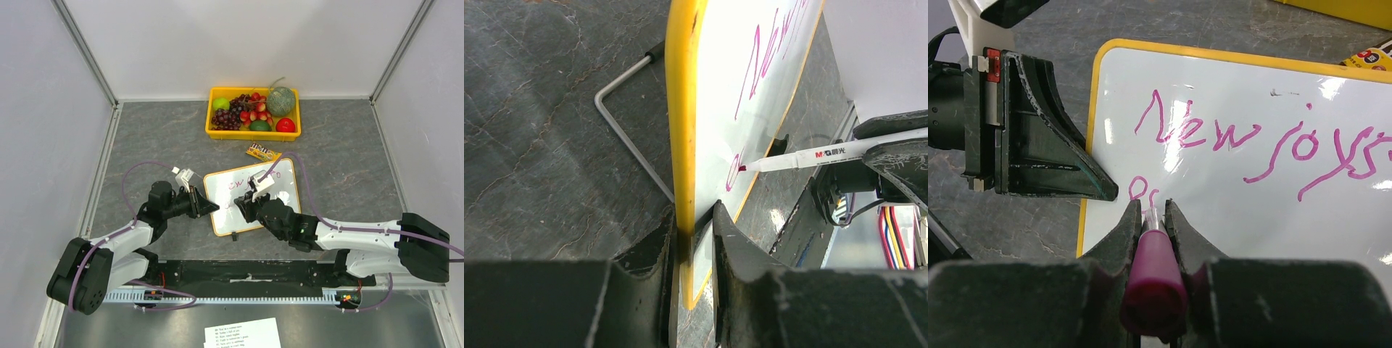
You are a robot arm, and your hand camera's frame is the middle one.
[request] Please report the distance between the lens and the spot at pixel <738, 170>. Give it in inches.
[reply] Estimated at 6.6 inches.
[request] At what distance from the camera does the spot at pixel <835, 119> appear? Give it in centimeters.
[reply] About 59.3 centimeters from the camera.
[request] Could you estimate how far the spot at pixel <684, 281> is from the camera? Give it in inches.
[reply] The depth is 5.9 inches.
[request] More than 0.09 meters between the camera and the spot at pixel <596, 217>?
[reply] yes
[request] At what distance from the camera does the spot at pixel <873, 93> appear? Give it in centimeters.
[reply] I'd say 67.0 centimeters.
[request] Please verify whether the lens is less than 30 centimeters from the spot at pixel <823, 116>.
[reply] no
